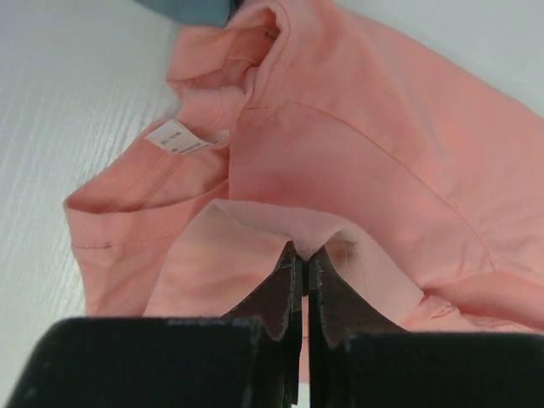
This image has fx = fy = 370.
**Question:** I'd like the distance from the camera to the spot at pixel (475, 173). Answer in a sentence.
**Answer:** The spot at pixel (475, 173) sits 25.4 centimetres from the camera.

**Question:** Estimate how far from the lens the white neck label located at (184, 138) is. Answer in a sentence.
**Answer:** Relative to the camera, the white neck label located at (184, 138) sits at a depth of 19.7 centimetres.

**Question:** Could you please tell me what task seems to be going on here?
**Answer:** The gripper seems to be picking up or arranging a piece of fabric on a pale surface.

**Question:** Compute the depth of the spot at pixel (47, 305) in camera coordinates. Answer in a sentence.
**Answer:** The scene depth at the spot at pixel (47, 305) is 22.4 centimetres.

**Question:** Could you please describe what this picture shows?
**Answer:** A dark gripper is pinching a fold of crumpled pink fabric that lies on a pale surface, with part of a blue-grey object at the top edge.

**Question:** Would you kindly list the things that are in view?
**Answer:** In view are a pink garment or cloth with a white label, a dark gripper, a pale surface and part of a blue-grey object at the top edge.

**Question:** am i right that the spot at pixel (136, 300) is further from camera than the spot at pixel (308, 28)
**Answer:** yes

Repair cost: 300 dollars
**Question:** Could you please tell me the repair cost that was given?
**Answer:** 300 dollars

